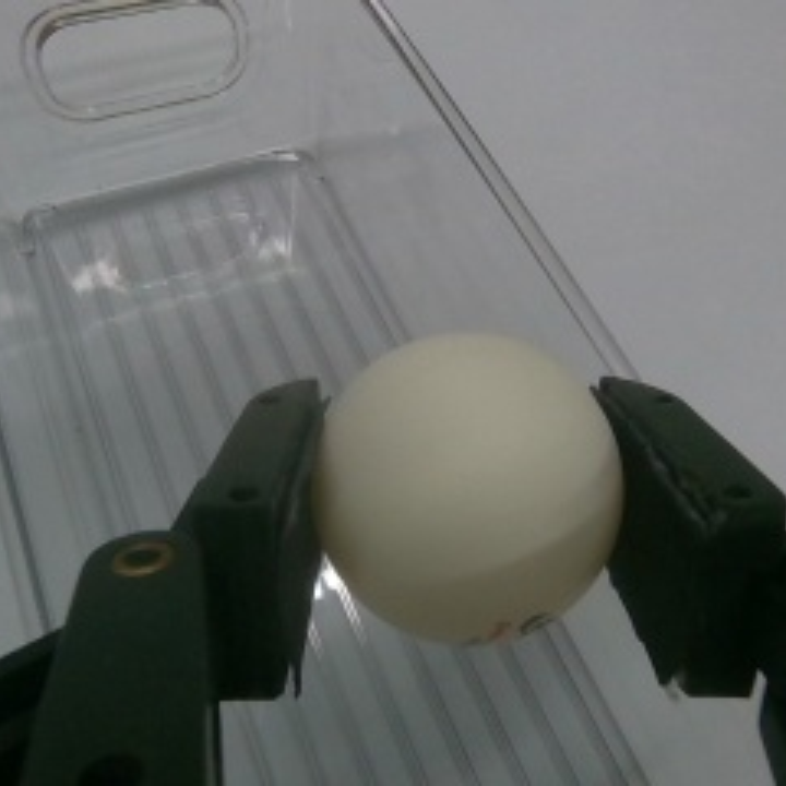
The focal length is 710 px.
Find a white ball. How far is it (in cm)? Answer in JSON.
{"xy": [492, 532], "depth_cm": 7.8}
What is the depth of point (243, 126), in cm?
23.5
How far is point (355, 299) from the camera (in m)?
0.210
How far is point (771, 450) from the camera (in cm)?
20.5
